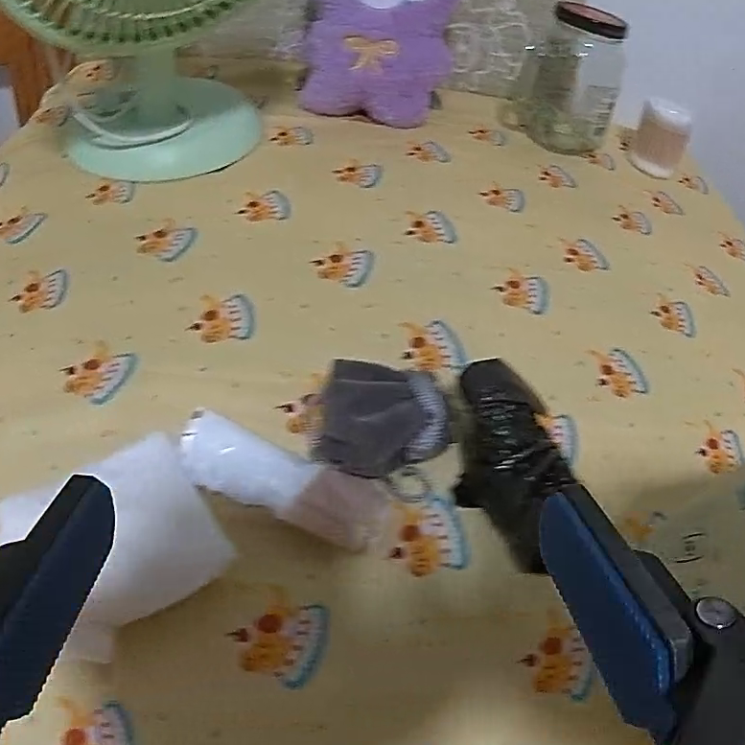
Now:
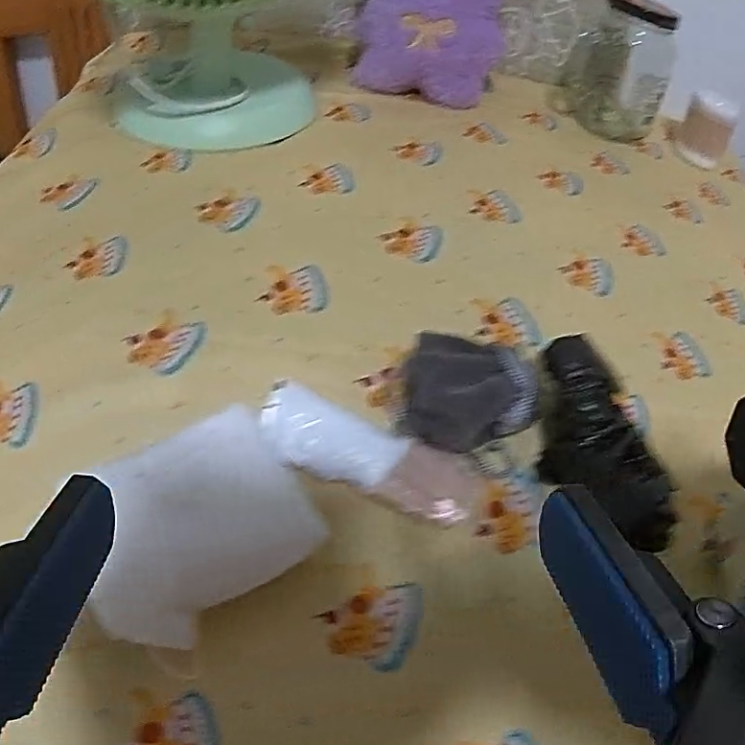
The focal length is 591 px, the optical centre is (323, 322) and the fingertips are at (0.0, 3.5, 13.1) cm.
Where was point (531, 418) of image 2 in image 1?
[443, 443]
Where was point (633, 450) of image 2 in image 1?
[553, 472]
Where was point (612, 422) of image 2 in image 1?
[530, 445]
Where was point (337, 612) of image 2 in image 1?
[247, 630]
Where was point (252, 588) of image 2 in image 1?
[166, 606]
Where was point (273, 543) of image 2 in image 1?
[187, 564]
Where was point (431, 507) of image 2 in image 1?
[342, 531]
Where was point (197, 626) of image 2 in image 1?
[115, 641]
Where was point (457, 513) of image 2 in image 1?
[369, 536]
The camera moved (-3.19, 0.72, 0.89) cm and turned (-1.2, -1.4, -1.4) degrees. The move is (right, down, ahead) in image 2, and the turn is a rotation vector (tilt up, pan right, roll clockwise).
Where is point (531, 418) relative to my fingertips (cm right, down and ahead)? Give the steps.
In image 1: (443, 443)
Lens distortion: too large to triangulate
Depth ≈ 24.3 cm
Right of the camera ≈ 9.0 cm
Down from the camera ≈ 4.2 cm
From the fingertips = (right, down, depth) - fingertips = (9.0, 4.2, 24.3) - (0.0, 3.5, 13.1) = (9.0, 0.7, 11.2) cm
Is that point where the fingertips would close? no
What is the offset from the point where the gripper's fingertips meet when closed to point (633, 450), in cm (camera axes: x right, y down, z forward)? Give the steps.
In image 1: (553, 472)
Lens distortion: too large to triangulate
Depth ≈ 23.1 cm
Right of the camera ≈ 13.7 cm
Down from the camera ≈ 5.7 cm
From the fingertips = (right, down, depth) - fingertips = (13.7, 5.7, 23.1) - (0.0, 3.5, 13.1) = (13.7, 2.2, 10.0) cm
Is that point where the fingertips would close? no
